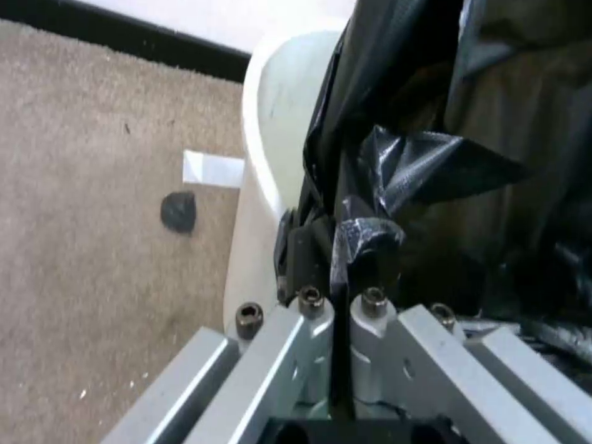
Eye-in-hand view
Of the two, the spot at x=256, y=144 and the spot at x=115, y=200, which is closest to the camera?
spot at x=256, y=144

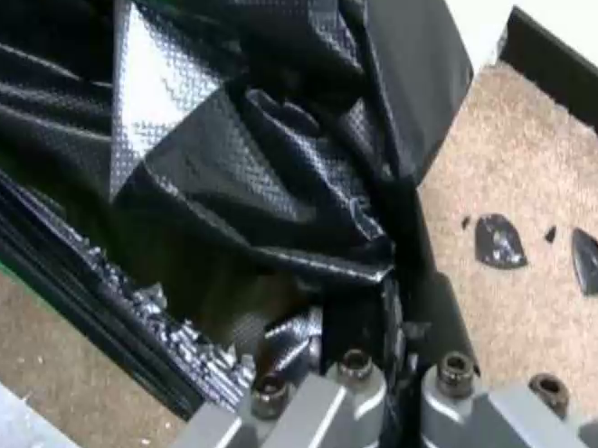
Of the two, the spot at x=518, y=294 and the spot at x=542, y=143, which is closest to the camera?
spot at x=518, y=294

